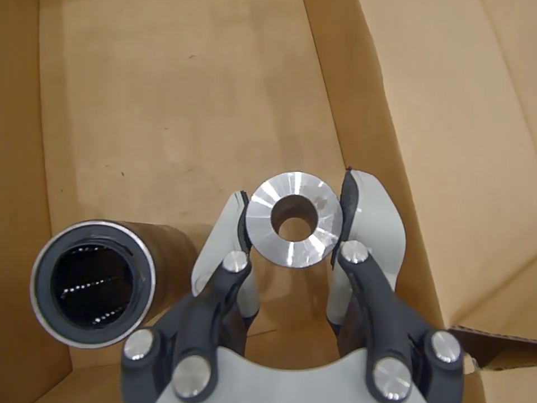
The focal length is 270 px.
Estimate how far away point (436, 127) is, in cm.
14.9
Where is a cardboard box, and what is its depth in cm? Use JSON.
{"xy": [145, 83], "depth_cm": 18.9}
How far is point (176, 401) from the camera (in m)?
0.054
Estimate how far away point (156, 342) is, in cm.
6.9
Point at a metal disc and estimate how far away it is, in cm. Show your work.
Pixel: (294, 194)
Endpoints: (260, 185), (328, 253)
Size in the image = √((328 - 260)² + (253 - 185)²) = 96 px
Real size ≈ 3.9 cm
Distance from the camera = focal length × real size / size in the image = 270 × 3.9 / 96 = 11.0 cm
